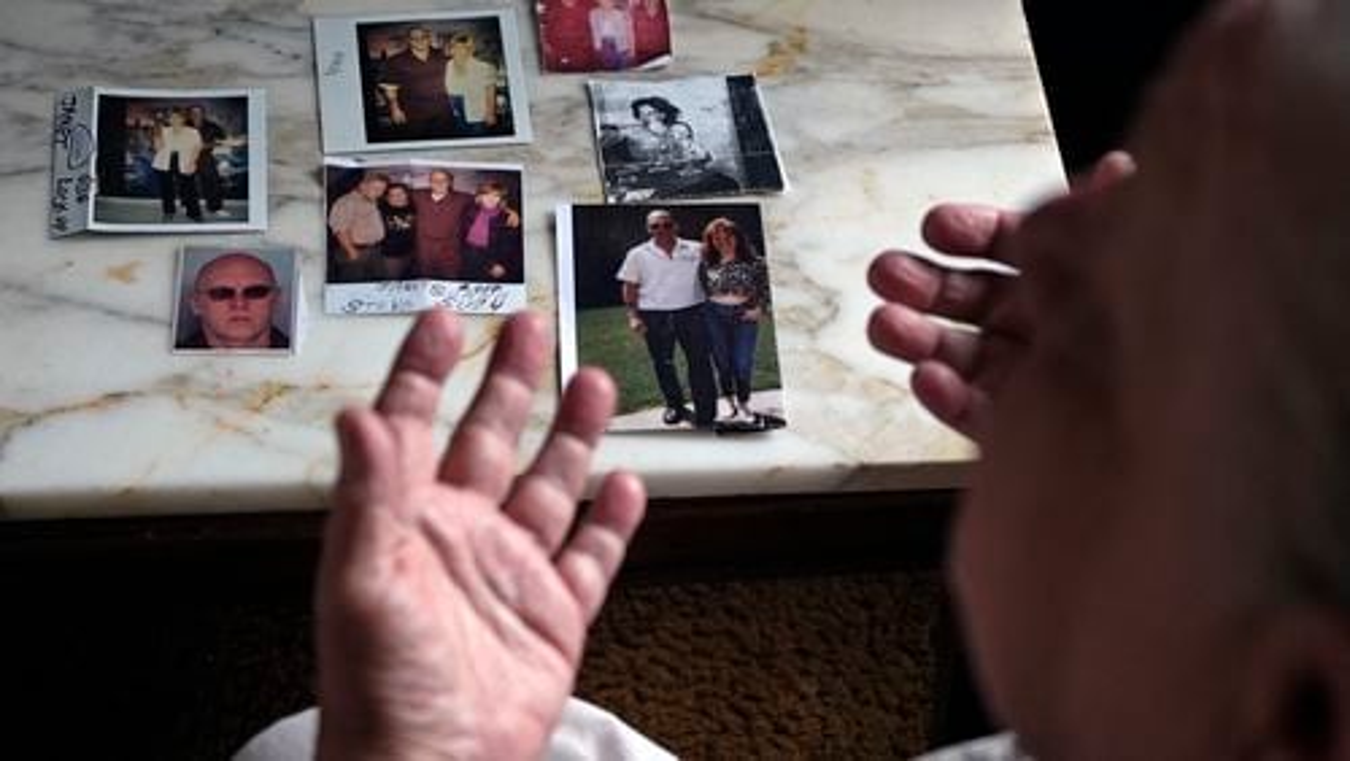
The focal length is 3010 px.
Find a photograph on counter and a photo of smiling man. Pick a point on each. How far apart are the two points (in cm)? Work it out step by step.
Photograph on counter: at (673, 314), depth ≈ 135.3 cm
Photo of smiling man: at (236, 300), depth ≈ 133.8 cm
Offset across the image ≈ 19.4 cm
Depth offset = 135.3 − 133.8 = 1.5 cm
Distance = √(offset across the image² + depth offset²) = √(19.4² + 1.5²) = 19.5 cm
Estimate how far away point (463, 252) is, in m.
1.366
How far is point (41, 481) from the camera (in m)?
1.266
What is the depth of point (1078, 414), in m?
0.951
